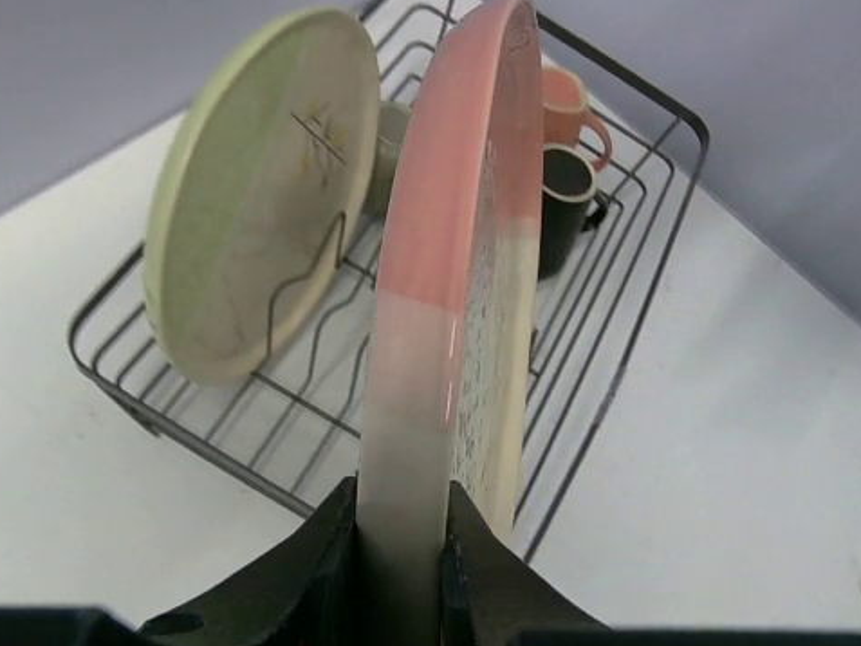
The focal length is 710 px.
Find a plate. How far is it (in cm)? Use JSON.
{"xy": [268, 165], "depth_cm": 35.9}
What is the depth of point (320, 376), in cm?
47.7
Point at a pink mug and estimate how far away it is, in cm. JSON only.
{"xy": [569, 114], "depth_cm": 48.9}
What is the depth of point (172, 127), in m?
0.525
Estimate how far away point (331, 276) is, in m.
0.486
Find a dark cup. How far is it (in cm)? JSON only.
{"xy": [569, 177], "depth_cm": 47.8}
